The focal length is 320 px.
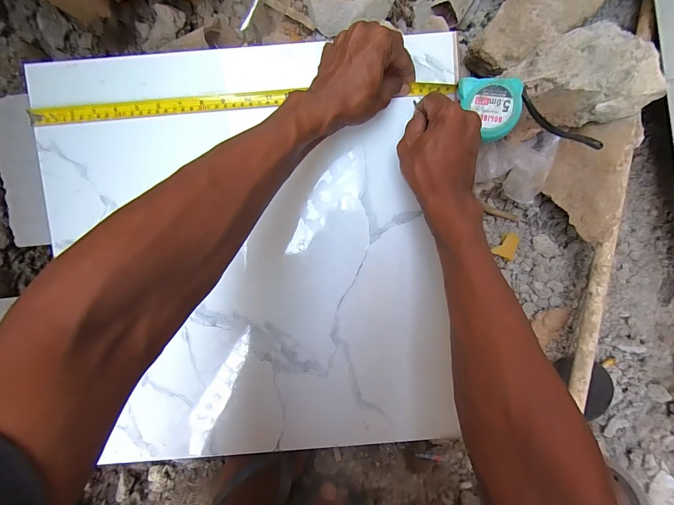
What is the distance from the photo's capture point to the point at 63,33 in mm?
474

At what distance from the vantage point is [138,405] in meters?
0.407

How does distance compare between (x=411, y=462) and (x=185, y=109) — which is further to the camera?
(x=411, y=462)

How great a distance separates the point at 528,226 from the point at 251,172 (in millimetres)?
449

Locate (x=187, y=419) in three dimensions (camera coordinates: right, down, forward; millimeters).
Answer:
(-191, 213, 402)

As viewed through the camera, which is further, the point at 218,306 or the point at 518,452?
the point at 218,306

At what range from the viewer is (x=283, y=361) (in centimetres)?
40.0

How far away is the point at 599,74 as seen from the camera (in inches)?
13.71

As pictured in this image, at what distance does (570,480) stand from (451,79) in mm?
385

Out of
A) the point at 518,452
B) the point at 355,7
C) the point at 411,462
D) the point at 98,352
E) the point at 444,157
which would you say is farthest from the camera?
the point at 411,462

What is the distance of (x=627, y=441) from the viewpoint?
0.453m

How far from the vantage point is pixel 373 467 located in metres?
0.501

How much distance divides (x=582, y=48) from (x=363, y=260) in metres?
0.332

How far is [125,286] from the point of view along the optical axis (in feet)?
0.522

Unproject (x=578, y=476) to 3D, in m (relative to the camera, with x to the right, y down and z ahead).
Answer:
(0.147, 0.137, 0.192)

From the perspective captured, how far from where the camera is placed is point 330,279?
393mm

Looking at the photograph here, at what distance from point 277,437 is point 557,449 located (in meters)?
0.322

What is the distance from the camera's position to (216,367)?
40.4 centimetres

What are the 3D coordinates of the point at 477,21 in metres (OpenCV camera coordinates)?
(0.206, -0.341, 0.465)

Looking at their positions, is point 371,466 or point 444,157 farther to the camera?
point 371,466

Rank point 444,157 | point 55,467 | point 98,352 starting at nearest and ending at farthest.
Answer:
point 55,467 < point 98,352 < point 444,157

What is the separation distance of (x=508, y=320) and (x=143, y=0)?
640mm

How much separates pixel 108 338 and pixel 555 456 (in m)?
0.268
